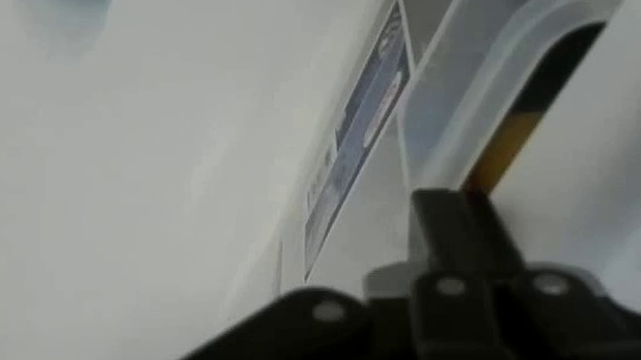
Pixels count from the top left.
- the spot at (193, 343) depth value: 15 inches
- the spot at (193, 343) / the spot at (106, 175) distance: 4 inches
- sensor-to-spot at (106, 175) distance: 12 inches
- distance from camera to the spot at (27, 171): 12 inches
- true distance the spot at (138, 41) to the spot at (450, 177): 5 inches
